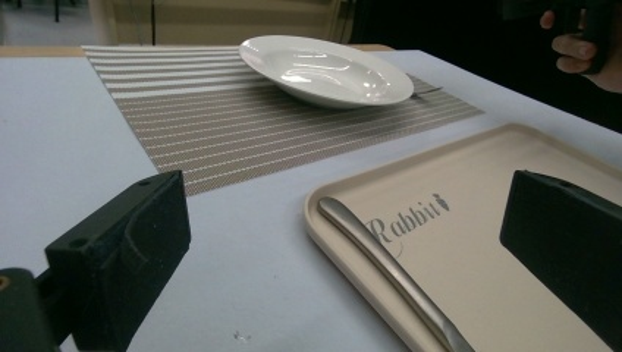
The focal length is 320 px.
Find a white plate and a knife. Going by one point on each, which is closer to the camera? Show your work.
White plate: at (338, 77), depth: about 43.9 cm
Knife: at (335, 211), depth: about 21.5 cm
Compare the depths: 21.5 < 43.9
Answer: knife
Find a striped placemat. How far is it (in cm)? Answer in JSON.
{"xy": [220, 128], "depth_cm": 28.6}
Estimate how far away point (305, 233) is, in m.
0.205
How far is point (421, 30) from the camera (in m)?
1.328
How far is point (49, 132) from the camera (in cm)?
23.4
